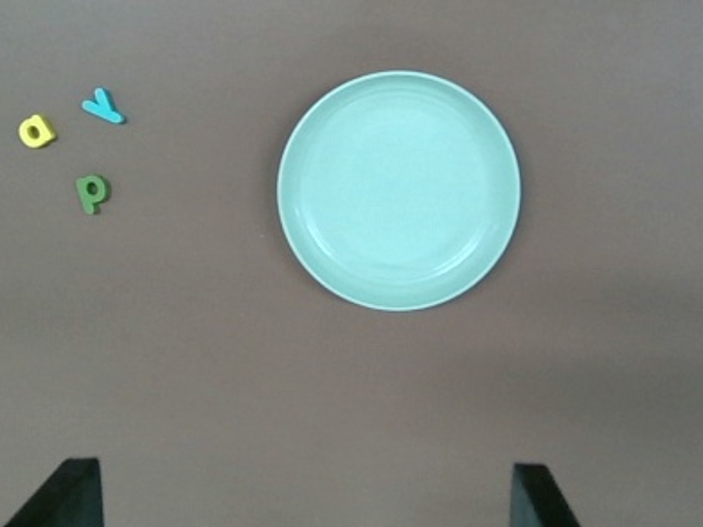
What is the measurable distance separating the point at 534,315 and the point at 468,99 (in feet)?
0.651

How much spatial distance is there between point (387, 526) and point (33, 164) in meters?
0.461

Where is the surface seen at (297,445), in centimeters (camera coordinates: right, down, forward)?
(-5.0, 16.7, 65.4)

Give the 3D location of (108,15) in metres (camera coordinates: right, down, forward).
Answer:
(-0.202, -0.207, 0.568)

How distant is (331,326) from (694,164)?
13.30 inches

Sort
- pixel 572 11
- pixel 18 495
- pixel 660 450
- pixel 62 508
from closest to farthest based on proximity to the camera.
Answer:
pixel 62 508, pixel 572 11, pixel 660 450, pixel 18 495

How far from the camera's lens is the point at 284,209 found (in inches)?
22.85

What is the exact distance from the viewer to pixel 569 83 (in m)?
0.560

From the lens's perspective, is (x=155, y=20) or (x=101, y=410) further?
(x=101, y=410)

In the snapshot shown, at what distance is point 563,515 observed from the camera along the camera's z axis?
126 mm

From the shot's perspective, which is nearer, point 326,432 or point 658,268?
point 658,268

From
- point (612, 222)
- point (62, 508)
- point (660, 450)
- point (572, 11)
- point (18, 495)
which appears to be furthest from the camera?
point (18, 495)

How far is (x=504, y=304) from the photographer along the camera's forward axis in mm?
609

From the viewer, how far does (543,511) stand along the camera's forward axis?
127 millimetres

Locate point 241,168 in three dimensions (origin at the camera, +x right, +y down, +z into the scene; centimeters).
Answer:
(-9.4, -8.2, 59.5)

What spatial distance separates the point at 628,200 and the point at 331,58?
276 millimetres

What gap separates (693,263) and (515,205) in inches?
6.57

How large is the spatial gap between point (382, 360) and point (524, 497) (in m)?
0.495

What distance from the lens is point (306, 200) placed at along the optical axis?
588mm

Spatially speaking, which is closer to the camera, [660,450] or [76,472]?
[76,472]

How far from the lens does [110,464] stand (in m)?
0.671

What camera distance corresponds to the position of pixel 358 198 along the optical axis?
58.9 cm

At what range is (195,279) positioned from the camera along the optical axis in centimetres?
62.2
